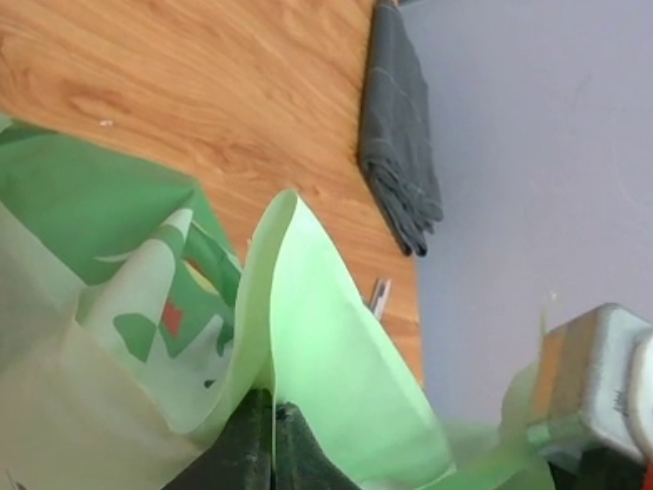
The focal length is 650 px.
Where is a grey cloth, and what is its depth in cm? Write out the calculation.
Pixel: (393, 127)
Edge pixels: (377, 1), (408, 253)
Span in pixels = √((408 - 377)² + (253 - 1)²) = 254 px
Real span ≈ 29.4 cm
Depth = focal length · real span / span in pixels = 650 · 29.4 / 254 = 75.2 cm
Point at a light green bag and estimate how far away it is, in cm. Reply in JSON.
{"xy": [86, 407], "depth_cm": 16.9}
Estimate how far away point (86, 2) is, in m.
0.362
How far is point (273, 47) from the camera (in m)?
0.544
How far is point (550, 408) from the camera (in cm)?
16.9
